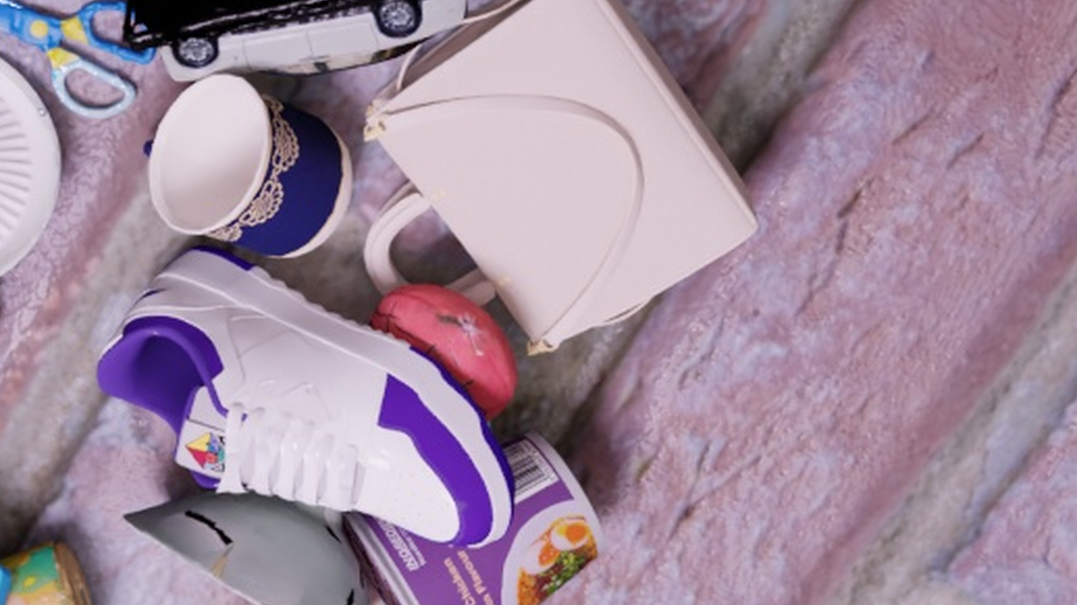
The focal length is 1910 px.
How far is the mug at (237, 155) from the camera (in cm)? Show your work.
Edge pixels: (146, 166), (352, 166)
Real size ≈ 11.3 cm
Size in pixels = 352 - 146 = 206 px
Depth = focal length · real size / size in pixels = 1910 · 11.3 / 206 = 104.8 cm
